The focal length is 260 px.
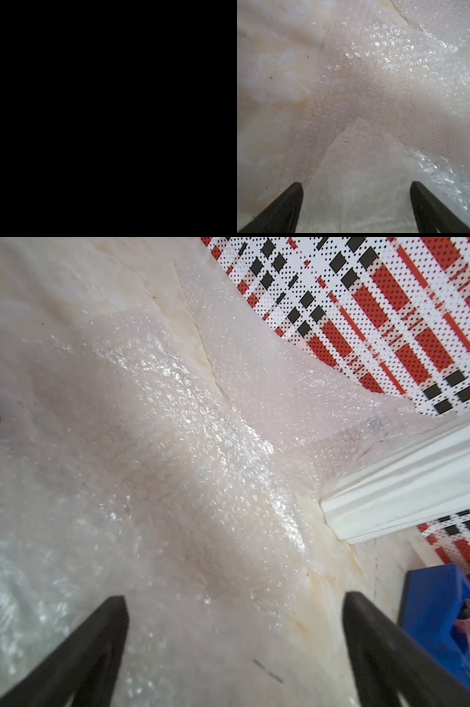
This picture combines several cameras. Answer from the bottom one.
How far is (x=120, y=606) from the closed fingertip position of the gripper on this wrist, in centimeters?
4.6

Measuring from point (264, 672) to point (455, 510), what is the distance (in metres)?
0.23

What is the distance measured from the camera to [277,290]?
49.7 cm

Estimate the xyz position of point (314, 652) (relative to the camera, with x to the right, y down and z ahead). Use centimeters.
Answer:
(7.6, 16.2, 25.6)

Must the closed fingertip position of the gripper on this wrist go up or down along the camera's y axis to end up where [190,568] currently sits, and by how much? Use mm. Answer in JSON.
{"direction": "down", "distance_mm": 23}

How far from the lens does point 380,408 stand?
0.33 meters

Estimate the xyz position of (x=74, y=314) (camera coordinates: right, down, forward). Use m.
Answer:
(-0.153, -0.139, 0.245)

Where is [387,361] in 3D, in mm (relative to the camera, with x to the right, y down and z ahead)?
(267, -182, 465)

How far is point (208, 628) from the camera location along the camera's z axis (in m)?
0.20

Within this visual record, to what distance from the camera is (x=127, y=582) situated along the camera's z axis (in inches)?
7.13

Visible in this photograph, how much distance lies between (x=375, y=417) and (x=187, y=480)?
245mm

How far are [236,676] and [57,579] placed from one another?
0.470 ft

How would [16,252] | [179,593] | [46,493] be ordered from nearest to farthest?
[46,493] → [179,593] → [16,252]

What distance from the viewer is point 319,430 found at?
1.068ft

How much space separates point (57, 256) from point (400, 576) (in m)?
0.58

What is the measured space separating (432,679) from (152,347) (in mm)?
319

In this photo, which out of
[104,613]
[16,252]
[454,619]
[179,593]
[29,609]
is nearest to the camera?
[104,613]

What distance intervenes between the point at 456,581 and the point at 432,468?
195 mm

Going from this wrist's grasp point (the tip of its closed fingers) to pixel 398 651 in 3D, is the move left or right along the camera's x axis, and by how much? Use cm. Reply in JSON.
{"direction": "right", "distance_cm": 4.5}

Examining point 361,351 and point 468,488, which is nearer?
point 468,488

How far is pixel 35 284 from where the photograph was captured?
0.23 metres

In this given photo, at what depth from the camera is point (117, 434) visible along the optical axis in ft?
0.72

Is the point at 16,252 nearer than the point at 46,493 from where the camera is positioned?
No

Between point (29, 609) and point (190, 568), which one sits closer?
point (29, 609)

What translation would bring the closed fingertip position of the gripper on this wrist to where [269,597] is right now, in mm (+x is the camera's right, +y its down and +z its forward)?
(33, 61, 154)

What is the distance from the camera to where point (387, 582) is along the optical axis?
15.15 inches

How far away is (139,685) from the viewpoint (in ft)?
0.53
